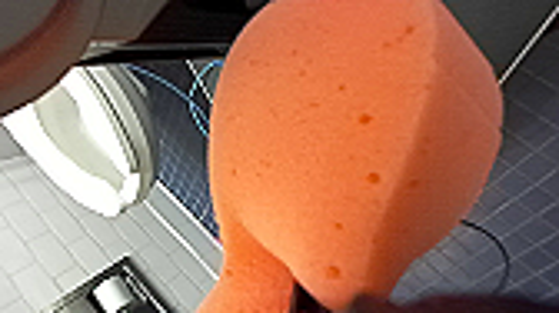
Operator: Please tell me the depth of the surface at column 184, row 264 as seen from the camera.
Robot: 115.7 cm
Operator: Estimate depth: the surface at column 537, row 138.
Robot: 57.3 cm
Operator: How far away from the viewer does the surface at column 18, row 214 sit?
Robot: 111.4 cm
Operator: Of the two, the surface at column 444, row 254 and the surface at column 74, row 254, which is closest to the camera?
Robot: The surface at column 444, row 254
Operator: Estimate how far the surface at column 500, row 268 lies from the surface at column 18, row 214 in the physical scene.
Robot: 158.5 cm
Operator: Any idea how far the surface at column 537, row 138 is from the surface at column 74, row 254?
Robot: 141.1 cm
